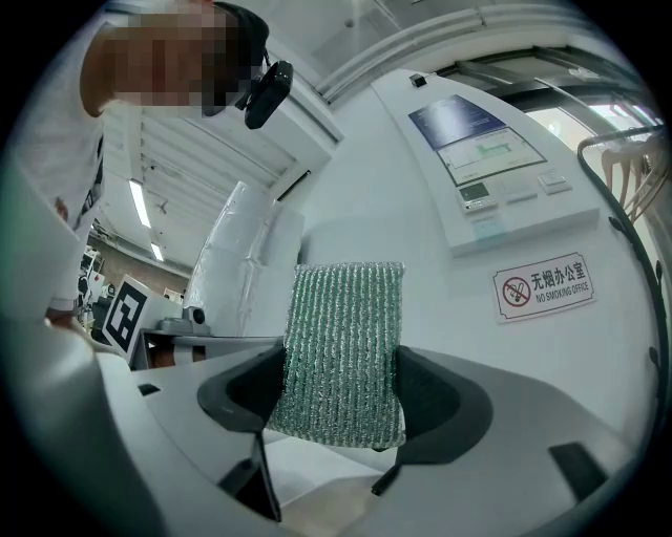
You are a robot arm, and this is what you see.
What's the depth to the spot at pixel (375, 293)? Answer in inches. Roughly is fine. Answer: around 4 inches
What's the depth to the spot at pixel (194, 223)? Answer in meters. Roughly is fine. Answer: around 2.02 meters
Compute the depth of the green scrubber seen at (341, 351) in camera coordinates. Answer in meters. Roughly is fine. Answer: around 0.08 meters
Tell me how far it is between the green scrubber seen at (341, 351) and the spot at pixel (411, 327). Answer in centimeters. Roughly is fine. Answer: around 34 centimeters
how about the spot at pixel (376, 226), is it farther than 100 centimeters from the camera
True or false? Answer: false
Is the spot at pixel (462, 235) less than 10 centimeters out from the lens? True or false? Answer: false
